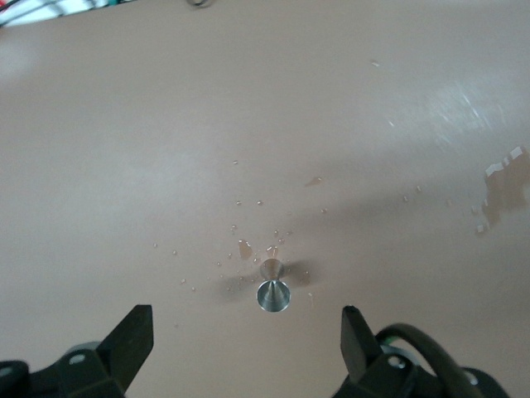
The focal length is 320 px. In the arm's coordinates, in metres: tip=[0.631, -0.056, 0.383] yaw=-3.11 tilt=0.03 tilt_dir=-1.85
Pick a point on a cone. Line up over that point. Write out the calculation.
Cone: at (278, 300)
Where the gripper would land: (260, 224)
Error right in the image ≈ 0.026 m
Error up in the image ≈ -0.094 m
Image right, in the arm's axes = (cos(yaw), sin(yaw)) = (cos(-3.11), sin(-3.11)) = (-1.000, -0.032)
Image up, in the arm's axes = (-sin(yaw), cos(yaw)) = (0.032, -1.000)
Move = error right × image right + error up × image up = 0.026 × (-1.000, -0.032) + (-0.094) × (0.032, -1.000) = (-0.029, 0.093) m
Target = tip + move = (0.631, -0.056) + (-0.029, 0.093) = (0.602, 0.037) m
Distance to move = √((-0.029)² + 0.093²) = 0.097 m
Already lined up (within 0.02 m)? 0.097 ≥ 0.02, so no
